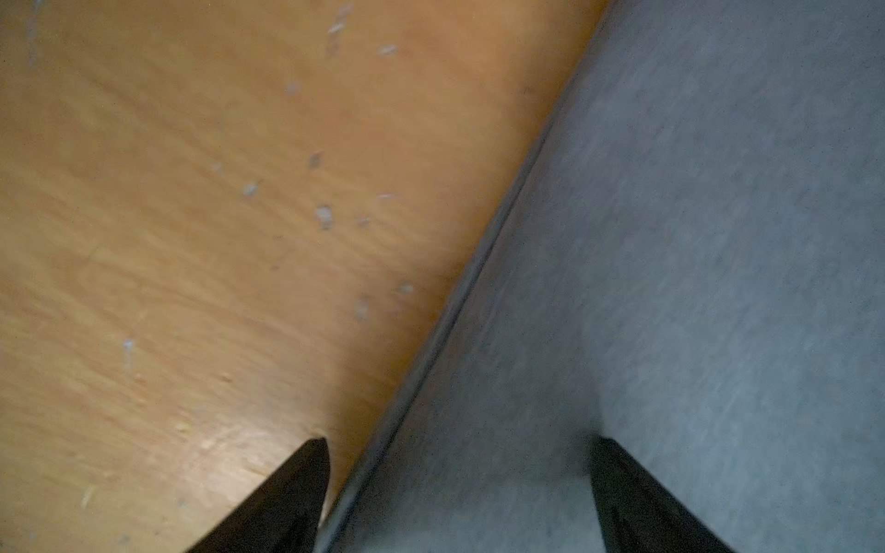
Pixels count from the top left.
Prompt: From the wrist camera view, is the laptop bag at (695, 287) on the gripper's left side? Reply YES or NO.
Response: NO.

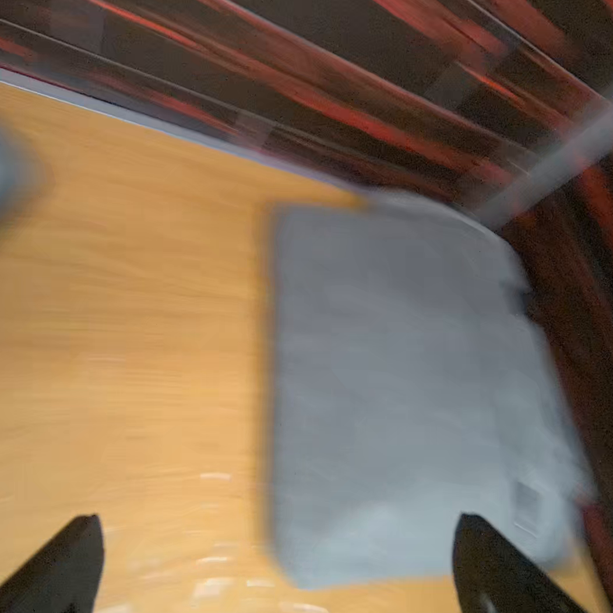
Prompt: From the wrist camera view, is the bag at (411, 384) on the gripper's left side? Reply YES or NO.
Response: NO.

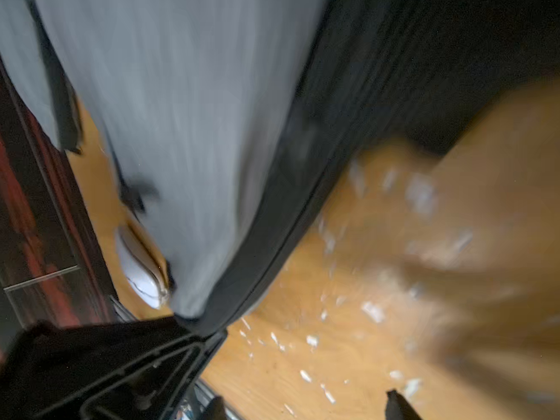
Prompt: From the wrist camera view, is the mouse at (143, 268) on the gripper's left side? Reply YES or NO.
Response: YES.

